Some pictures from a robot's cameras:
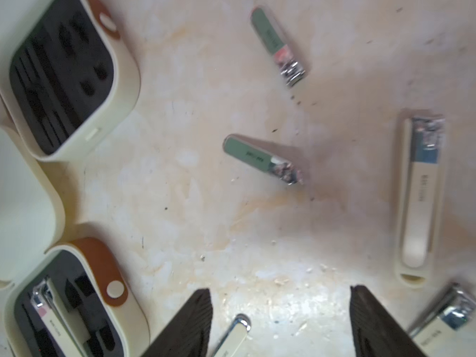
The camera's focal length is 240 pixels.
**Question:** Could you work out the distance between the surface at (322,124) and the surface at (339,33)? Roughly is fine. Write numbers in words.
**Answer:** five centimetres

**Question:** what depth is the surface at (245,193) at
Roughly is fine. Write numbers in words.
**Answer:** seventeen centimetres

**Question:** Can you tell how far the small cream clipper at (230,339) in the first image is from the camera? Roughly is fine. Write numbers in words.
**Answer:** seventeen centimetres

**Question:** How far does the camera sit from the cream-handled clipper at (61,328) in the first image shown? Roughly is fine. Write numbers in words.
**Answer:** twenty-one centimetres

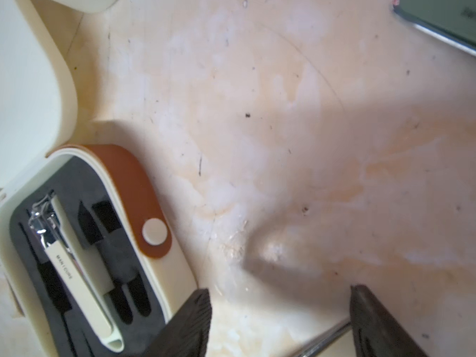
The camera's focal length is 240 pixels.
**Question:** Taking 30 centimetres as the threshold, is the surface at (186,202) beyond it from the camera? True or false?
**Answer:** false

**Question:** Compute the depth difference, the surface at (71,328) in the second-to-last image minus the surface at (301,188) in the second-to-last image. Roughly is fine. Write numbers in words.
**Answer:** six centimetres

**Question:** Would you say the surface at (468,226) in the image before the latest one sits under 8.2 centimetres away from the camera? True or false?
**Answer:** false

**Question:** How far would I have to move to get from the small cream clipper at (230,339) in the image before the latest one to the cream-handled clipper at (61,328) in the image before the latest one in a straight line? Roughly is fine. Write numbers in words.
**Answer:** thirteen centimetres

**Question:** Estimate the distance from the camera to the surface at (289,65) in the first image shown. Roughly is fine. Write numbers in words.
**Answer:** fifteen centimetres

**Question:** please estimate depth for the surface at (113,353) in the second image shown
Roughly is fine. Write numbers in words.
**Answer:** fifteen centimetres

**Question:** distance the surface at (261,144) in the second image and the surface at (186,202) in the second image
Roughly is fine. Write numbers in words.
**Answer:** five centimetres

